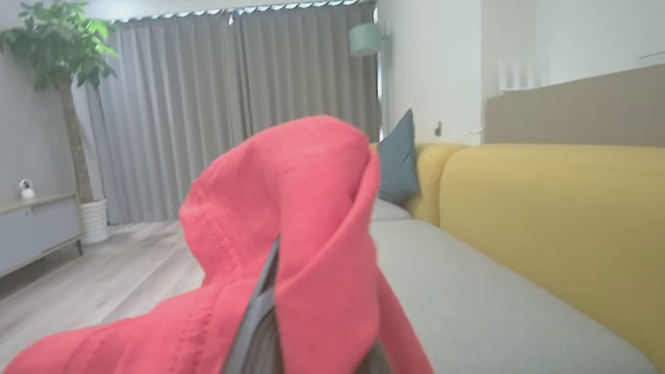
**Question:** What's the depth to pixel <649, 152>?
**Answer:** 77 centimeters

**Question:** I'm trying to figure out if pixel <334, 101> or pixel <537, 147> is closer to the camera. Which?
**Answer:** Pixel <537, 147>

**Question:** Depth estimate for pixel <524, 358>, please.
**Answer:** 59 centimeters

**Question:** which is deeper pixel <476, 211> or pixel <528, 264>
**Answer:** Pixel <476, 211>

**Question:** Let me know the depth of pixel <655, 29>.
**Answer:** 120 centimeters

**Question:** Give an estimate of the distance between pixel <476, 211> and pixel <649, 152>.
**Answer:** 56 centimeters

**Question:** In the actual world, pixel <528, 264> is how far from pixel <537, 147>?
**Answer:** 37 centimeters

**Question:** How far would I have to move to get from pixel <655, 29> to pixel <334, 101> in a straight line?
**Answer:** 268 centimeters

